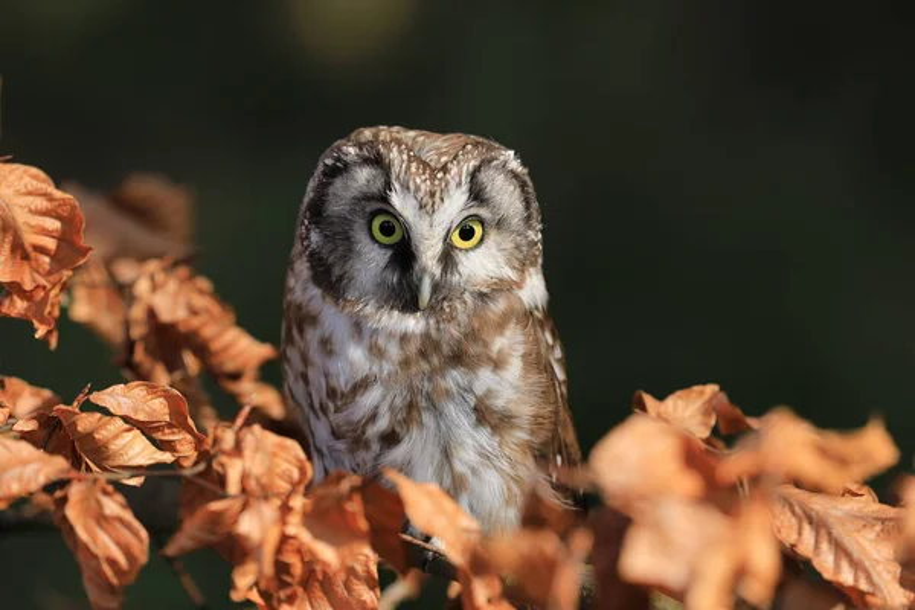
The range from the camera to the brown leaf seen at 810,453 is 770 mm.
